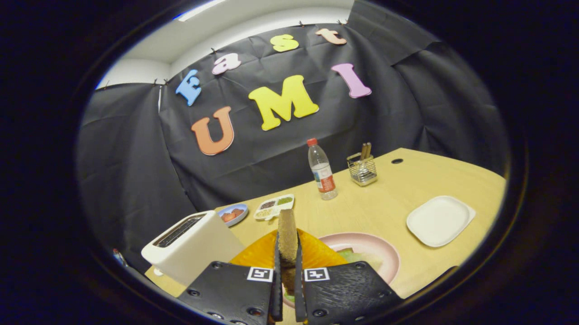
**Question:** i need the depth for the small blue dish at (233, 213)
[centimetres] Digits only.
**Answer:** 55.3

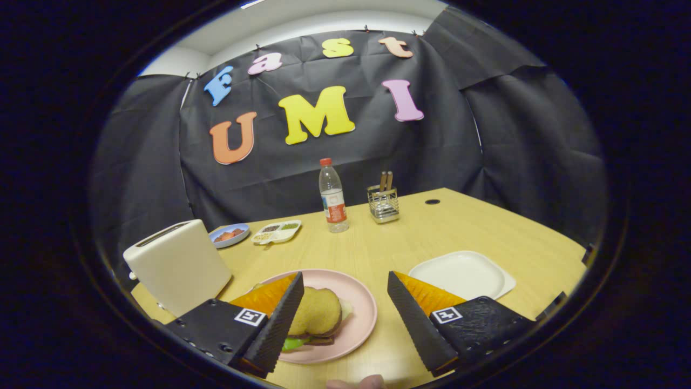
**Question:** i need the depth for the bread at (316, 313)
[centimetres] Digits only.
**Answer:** 14.2

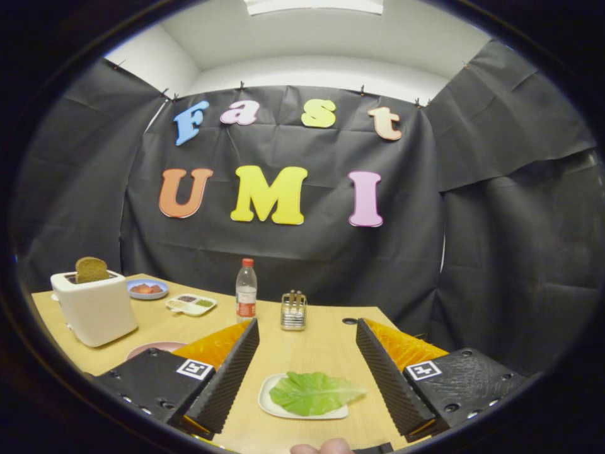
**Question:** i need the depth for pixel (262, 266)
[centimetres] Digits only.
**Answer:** 88.9

